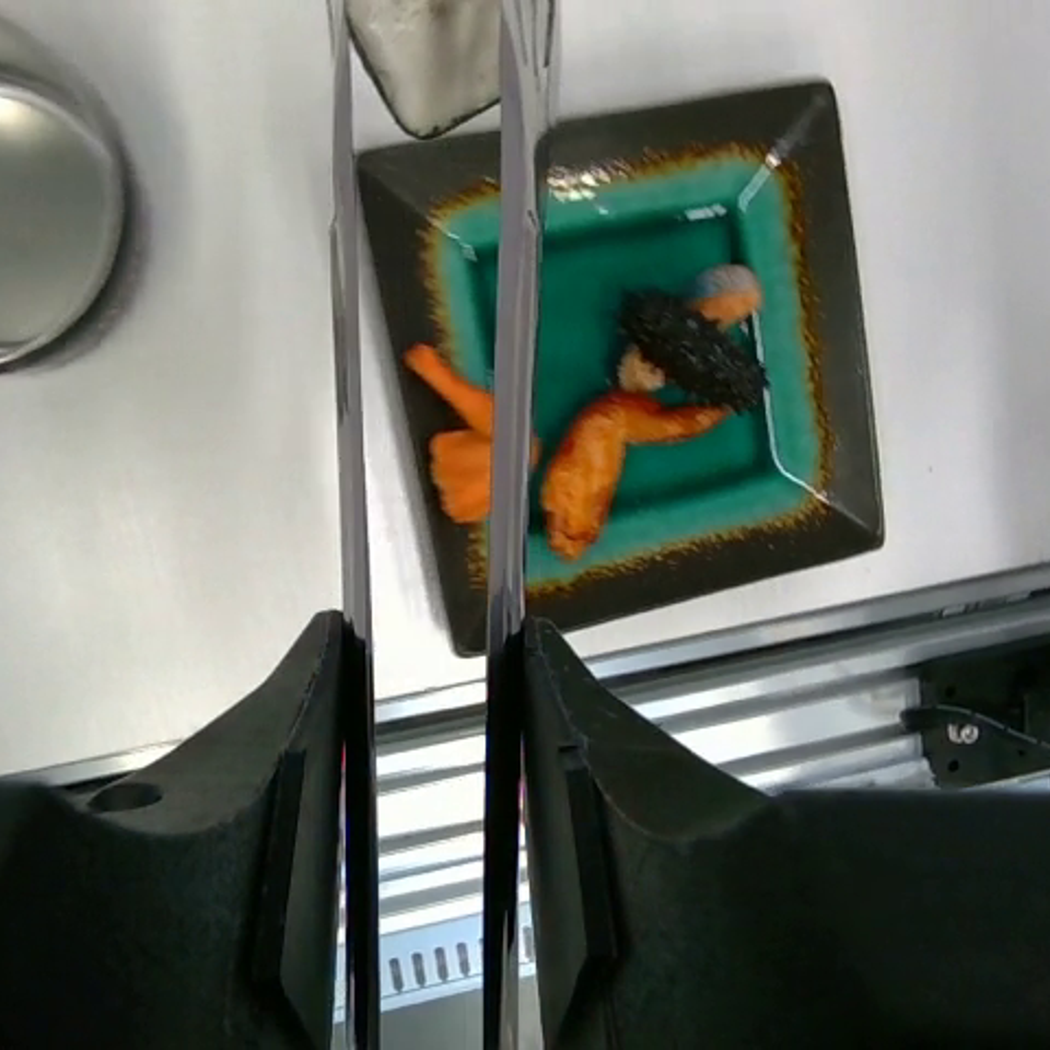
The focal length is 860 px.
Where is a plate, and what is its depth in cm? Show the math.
Position in the image: (672, 191)
Edge pixels: (658, 107), (709, 590)
Apparent size = √((709 − 658)² + (590 − 107)²) = 486 px
Actual size ≈ 20.2 cm
Distance = focal length × actual size / apparent size = 860 × 20.2 / 486 = 35.7 cm
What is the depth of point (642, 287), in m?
0.361
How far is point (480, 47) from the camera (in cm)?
18.7
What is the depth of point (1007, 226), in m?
0.398
